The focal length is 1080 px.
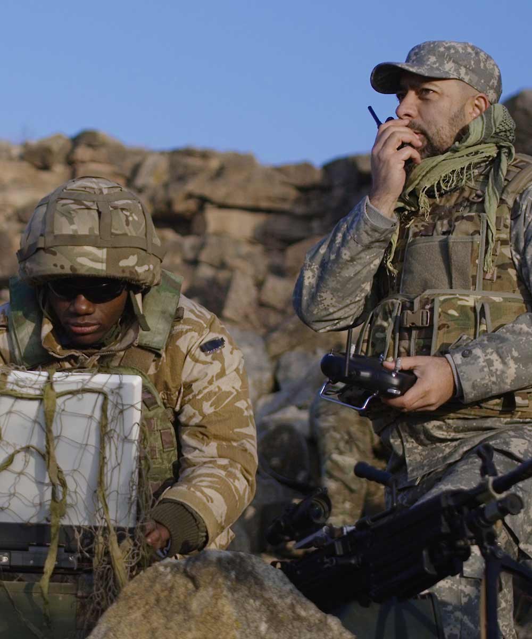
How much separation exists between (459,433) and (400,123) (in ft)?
4.10

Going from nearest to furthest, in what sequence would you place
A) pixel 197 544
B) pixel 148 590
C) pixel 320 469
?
1. pixel 148 590
2. pixel 197 544
3. pixel 320 469

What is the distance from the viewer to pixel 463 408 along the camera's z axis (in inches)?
157

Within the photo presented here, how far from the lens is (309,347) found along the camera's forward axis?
12188 millimetres

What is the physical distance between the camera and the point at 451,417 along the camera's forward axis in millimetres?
4004

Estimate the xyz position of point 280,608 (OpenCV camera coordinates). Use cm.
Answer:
(4, 82, 308)

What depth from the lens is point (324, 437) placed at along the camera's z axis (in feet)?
26.8

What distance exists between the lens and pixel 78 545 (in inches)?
134

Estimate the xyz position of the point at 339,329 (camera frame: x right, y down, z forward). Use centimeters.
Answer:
(30, 4, 437)

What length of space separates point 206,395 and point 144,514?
2.35 ft

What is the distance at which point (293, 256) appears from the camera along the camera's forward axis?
15.7 m

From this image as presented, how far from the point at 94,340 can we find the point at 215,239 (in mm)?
11856

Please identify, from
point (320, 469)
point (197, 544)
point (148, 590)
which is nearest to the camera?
point (148, 590)

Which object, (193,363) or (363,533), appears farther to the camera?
(193,363)

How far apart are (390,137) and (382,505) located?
150 inches

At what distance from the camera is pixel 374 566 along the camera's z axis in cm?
322

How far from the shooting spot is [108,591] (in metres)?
3.37

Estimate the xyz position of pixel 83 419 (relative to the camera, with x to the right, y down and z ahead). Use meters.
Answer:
(-0.59, 0.32, 3.49)

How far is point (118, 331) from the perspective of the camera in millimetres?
4266

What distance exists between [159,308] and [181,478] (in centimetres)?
68

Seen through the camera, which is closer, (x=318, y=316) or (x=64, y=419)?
(x=64, y=419)

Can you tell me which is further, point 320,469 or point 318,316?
point 320,469

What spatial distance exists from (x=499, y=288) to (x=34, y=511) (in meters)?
1.87
